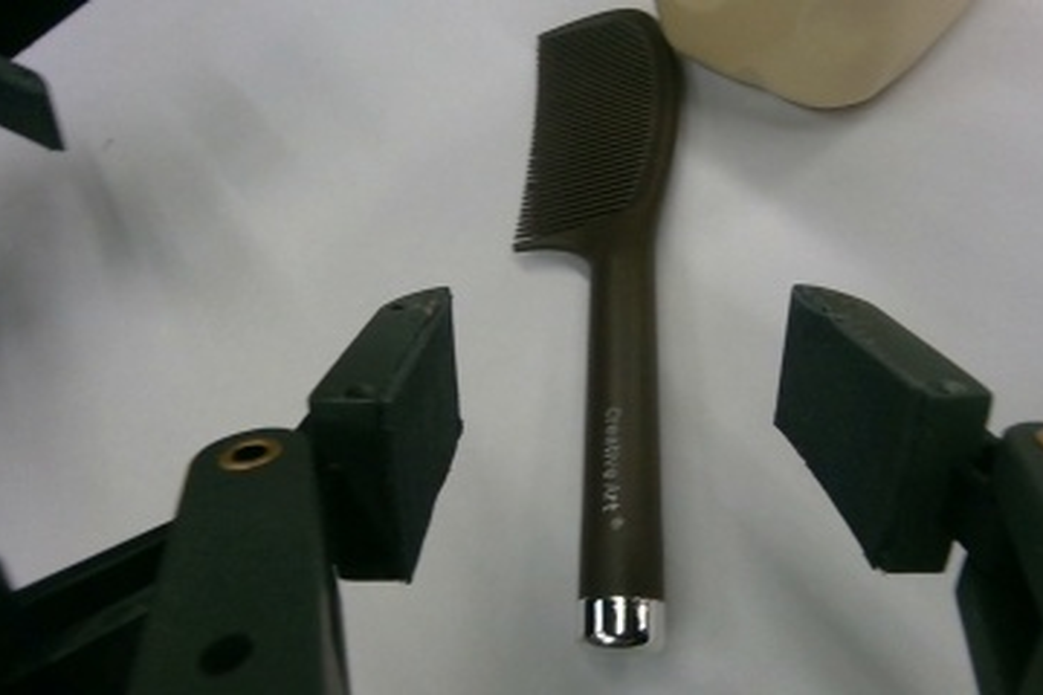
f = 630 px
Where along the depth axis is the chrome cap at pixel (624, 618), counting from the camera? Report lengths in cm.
around 12.7 cm
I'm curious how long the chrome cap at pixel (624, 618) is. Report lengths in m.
around 0.015 m
